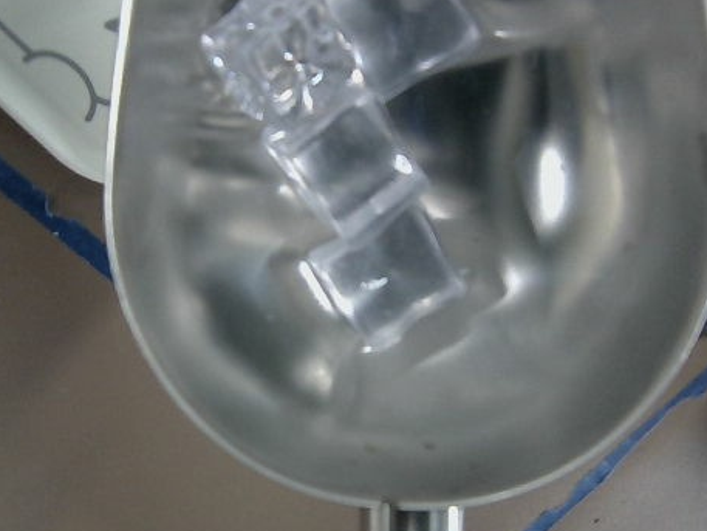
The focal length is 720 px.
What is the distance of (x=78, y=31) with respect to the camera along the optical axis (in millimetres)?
241

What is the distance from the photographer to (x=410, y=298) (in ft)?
0.412

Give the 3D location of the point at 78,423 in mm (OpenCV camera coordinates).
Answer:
(-111, 63, 283)

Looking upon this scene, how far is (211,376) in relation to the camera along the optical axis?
112 millimetres

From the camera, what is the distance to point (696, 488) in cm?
36.0

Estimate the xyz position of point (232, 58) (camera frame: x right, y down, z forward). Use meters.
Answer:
(-0.021, -0.036, 0.127)

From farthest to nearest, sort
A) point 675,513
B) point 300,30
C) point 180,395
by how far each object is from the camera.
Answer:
point 675,513 → point 300,30 → point 180,395

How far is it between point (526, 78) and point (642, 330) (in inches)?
1.90

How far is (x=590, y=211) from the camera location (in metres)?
0.125

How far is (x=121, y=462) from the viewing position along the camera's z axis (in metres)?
0.291

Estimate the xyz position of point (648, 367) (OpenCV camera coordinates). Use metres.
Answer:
(0.047, 0.016, 0.113)

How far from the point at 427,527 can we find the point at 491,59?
8.1 centimetres

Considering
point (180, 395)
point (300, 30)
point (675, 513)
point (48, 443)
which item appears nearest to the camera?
point (180, 395)

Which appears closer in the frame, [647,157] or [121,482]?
[647,157]

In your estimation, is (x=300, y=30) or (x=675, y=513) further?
(x=675, y=513)

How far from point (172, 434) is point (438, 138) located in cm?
20.6

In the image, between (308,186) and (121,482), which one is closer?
(308,186)

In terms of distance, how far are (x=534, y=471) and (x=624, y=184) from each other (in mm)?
52

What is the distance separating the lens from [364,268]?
0.411 feet

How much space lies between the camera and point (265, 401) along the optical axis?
4.47 inches

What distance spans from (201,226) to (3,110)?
16.2 cm

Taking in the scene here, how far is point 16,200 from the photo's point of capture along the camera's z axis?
0.833 ft

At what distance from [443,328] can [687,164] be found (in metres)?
0.049
